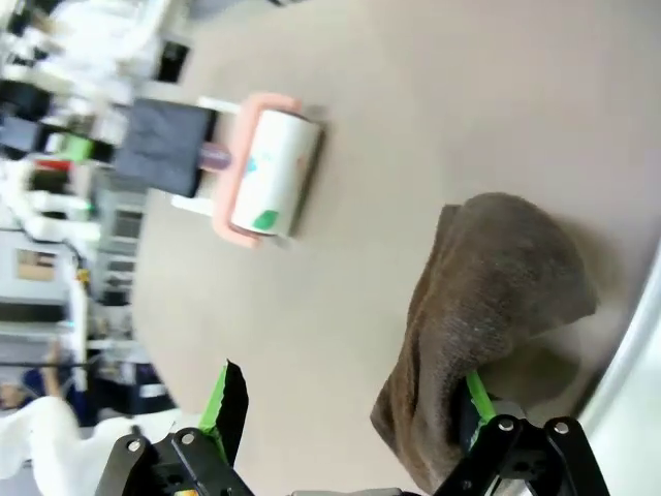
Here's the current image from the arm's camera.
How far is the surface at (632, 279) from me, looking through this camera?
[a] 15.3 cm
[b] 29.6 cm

[a] 15.3 cm

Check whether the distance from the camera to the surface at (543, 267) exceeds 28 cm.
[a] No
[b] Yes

[a] No

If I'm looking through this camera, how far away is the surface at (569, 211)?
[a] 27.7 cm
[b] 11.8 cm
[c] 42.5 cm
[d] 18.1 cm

[d] 18.1 cm

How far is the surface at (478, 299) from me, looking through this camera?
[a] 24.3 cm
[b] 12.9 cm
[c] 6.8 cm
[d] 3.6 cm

[b] 12.9 cm

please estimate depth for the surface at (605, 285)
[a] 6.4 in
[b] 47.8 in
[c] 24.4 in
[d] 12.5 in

[a] 6.4 in

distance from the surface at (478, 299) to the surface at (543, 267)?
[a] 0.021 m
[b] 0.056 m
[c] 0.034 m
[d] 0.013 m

[c] 0.034 m

